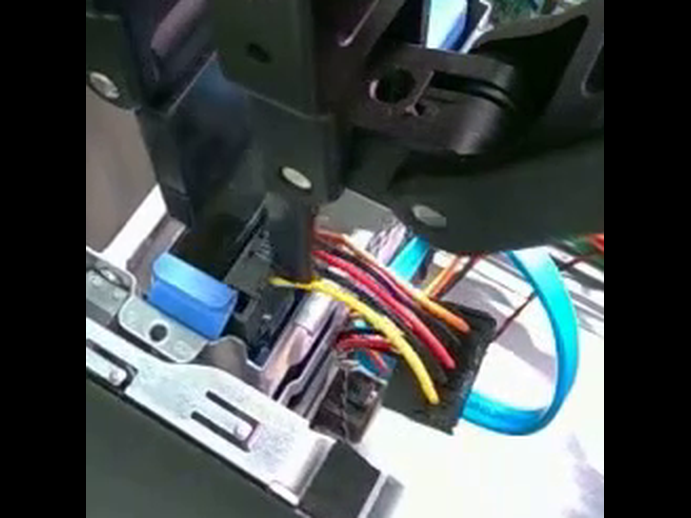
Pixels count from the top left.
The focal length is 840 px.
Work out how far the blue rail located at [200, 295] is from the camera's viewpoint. ~15.5 cm
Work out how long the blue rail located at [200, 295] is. ~1.7 cm
